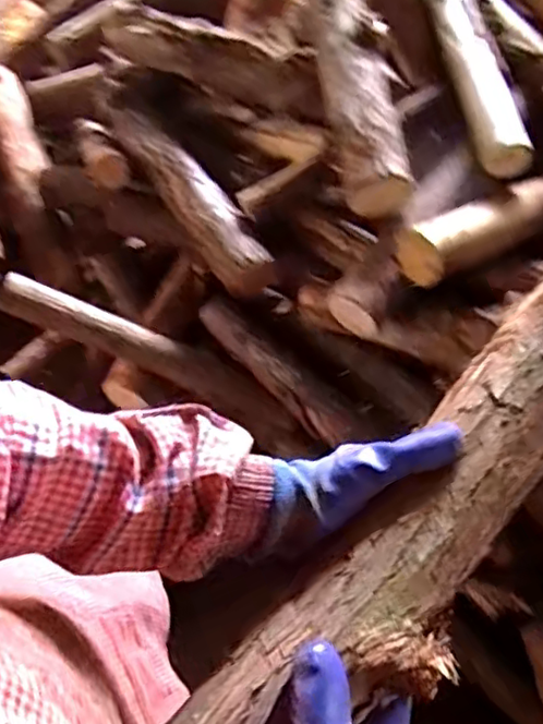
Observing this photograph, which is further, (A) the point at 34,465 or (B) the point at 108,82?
(B) the point at 108,82

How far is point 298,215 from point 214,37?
0.373m

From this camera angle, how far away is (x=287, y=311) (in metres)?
1.265

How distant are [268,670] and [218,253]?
0.839 meters

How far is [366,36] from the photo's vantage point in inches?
43.23

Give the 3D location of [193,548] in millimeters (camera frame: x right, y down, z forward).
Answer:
(-48, 115, 414)

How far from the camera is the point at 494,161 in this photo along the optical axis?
102.5cm

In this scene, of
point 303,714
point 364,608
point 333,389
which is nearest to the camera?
point 303,714

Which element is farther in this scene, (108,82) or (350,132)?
(108,82)

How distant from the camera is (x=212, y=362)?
4.006 ft

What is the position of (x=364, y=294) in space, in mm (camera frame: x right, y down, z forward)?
(128, -92, 929)

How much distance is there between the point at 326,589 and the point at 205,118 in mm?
1113

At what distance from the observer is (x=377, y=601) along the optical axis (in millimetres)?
402

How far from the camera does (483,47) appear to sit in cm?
112.2

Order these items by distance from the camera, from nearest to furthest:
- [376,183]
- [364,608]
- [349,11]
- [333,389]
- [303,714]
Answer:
[303,714]
[364,608]
[376,183]
[349,11]
[333,389]

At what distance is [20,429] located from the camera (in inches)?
14.57

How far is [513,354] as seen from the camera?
48.3 centimetres

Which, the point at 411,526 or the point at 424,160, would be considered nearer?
the point at 411,526

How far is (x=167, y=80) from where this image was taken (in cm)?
131.4

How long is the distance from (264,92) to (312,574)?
102.6 centimetres

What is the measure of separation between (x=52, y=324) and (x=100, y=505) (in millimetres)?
805

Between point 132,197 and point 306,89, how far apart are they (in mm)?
393

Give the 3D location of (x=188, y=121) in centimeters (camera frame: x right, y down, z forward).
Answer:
(-16.3, -47.2, 135.1)
